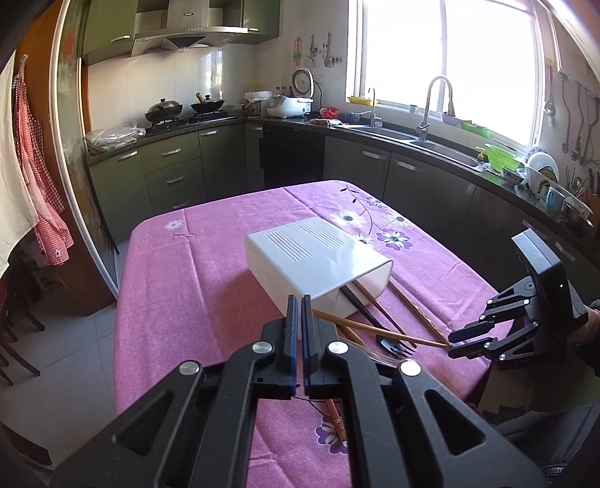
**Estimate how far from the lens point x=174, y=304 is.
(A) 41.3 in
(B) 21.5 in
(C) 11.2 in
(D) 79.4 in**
(C)

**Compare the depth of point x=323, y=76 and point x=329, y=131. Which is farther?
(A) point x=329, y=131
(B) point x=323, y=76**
(B)

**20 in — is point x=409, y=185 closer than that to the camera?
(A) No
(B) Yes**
(A)

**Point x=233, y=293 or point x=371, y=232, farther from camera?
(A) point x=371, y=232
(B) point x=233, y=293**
(A)

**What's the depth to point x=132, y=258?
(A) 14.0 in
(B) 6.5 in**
(A)

